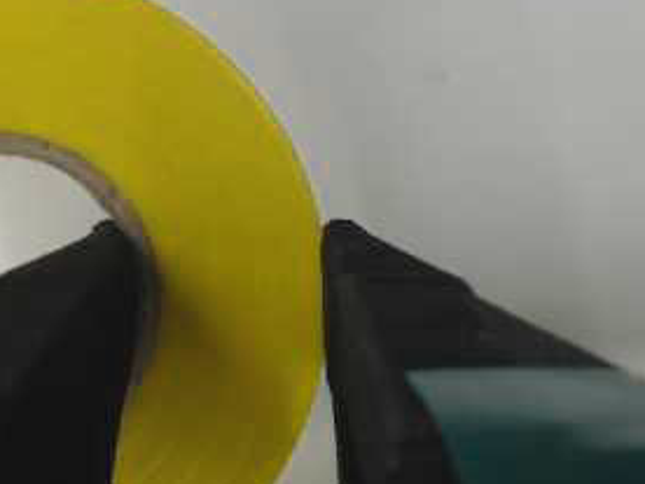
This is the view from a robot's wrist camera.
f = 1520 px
Query: What's the distance from my viewpoint to the surface at (358, 482)? Round it. Reply in plain English.
Result: The camera is separated from the surface at (358, 482) by 13 cm.
Query: What's the distance from my viewpoint to the surface at (101, 267)? Round it. Reply in plain English.
Result: The camera is separated from the surface at (101, 267) by 13 cm.
Query: What's the distance from my viewpoint to the surface at (440, 440)? Round it. Reply in plain English.
Result: The camera is separated from the surface at (440, 440) by 9 cm.
Query: What's the distance from my viewpoint to the surface at (333, 85)? Round it. Reply in plain English.
Result: The camera is separated from the surface at (333, 85) by 25 cm.
Query: What's the distance from my viewpoint to the surface at (363, 162)? Round it. Reply in plain English.
Result: The camera is separated from the surface at (363, 162) by 25 cm.
Query: What's the distance from my viewpoint to the surface at (255, 286)? Round it. Reply in plain English.
Result: The camera is separated from the surface at (255, 286) by 15 cm.
